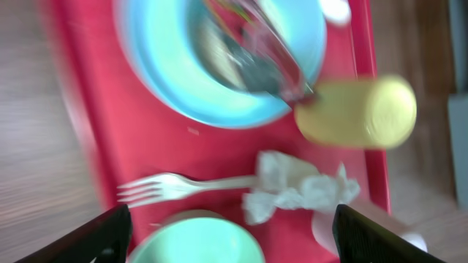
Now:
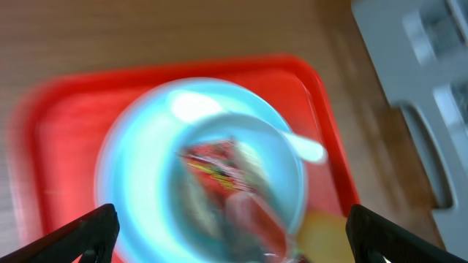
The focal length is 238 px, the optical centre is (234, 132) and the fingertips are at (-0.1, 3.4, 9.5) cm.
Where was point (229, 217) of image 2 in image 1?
[245, 46]
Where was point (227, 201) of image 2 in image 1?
[244, 31]
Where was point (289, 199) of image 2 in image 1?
[304, 52]
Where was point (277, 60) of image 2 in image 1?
out of view
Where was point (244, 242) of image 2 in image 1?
[260, 66]
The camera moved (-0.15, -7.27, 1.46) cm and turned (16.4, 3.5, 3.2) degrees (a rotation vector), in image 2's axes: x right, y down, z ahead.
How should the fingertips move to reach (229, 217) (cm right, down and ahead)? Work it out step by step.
In image 1: (245, 46)
Lens distortion: small
With the camera's turn undone = (245, 46) rotated by (-16.4, -3.5, -3.2) degrees = (227, 118)
Parallax in y = 118 − 217 = -99 px
Pixels from centre = 118 − 132 = -14 px
Depth = (focal length × move down − pixels from centre × move ahead) / parallax = (238 × (-7.27) − (-14) × 1.46) / (-99) = (-1730.26 − (-20.44)) / (-99) = -1709.82 / (-99) = 17.3 cm
Right of the camera = (x − centre x) × depth / focal length = (229 − 234) × 17.3 / 238 = -0.4 cm
Down from the camera = (y − centre y) × depth / focal length = (217 − 132) × 17.3 / 238 = 6.2 cm
Offset = (right, down, depth) − fingertips = (-0.4, 6.2, 17.3) − (-0.1, 3.4, 9.5) = (-0.3, 2.8, 7.8) cm
Would the fingertips close on that exact spot? no
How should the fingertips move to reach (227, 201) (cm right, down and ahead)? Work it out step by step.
In image 1: (244, 31)
Lens distortion: small
With the camera's turn undone = (244, 31) rotated by (-16.4, -3.5, -3.2) degrees = (226, 105)
Parallax in y = 105 − 201 = -96 px
Pixels from centre = 105 − 132 = -27 px
Depth = (focal length × move down − pixels from centre × move ahead) / parallax = (238 × (-7.27) − (-27) × 1.46) / (-96) = (-1730.26 − (-39.42)) / (-96) = -1690.84 / (-96) = 17.6 cm
Right of the camera = (x − centre x) × depth / focal length = (227 − 234) × 17.6 / 238 = -0.5 cm
Down from the camera = (y − centre y) × depth / focal length = (201 − 132) × 17.6 / 238 = 5.1 cm
Offset = (right, down, depth) − fingertips = (-0.5, 5.1, 17.6) − (-0.1, 3.4, 9.5) = (-0.4, 1.7, 8.1) cm
Would the fingertips close on that exact spot? no
